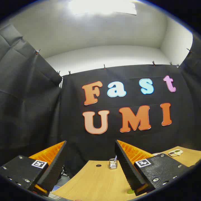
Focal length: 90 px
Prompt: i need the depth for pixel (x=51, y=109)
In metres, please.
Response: 0.914 metres

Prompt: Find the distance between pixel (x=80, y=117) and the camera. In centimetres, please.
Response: 103.1 centimetres

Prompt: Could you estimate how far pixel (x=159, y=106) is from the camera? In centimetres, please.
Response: 96.3 centimetres

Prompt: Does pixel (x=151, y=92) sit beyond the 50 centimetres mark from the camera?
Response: yes

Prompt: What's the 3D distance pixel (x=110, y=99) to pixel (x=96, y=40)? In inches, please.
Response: 89.9 inches

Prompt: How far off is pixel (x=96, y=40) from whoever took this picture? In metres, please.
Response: 2.141 metres

